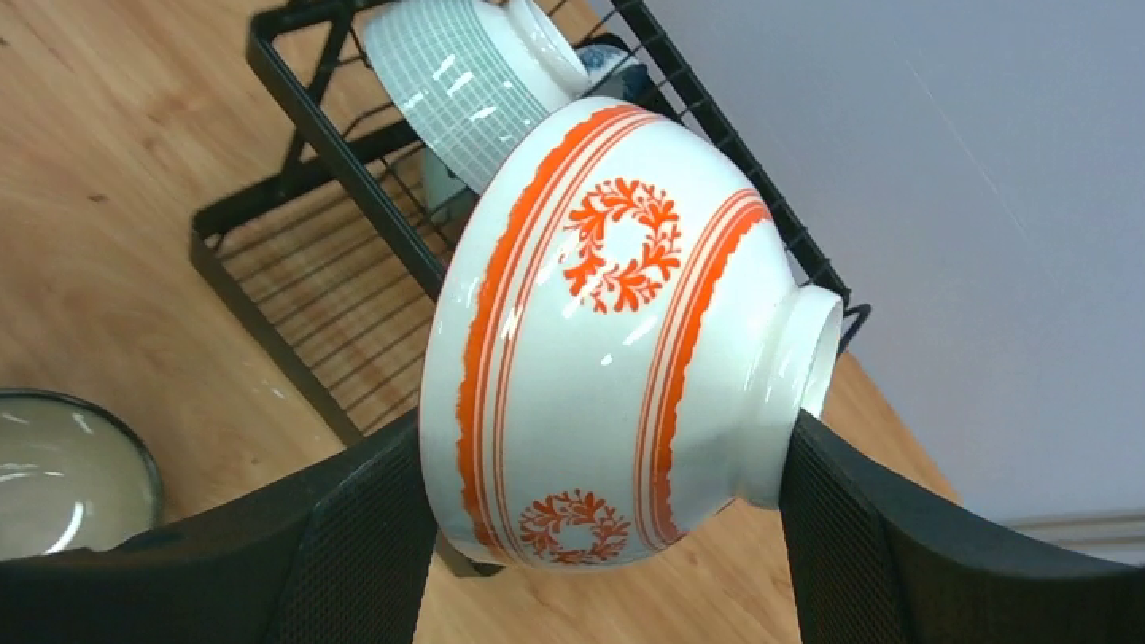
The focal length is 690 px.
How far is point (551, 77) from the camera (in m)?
0.29
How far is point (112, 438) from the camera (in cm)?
34.5
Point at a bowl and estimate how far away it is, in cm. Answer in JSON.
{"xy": [633, 350], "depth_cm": 11.5}
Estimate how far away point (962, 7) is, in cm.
54.2
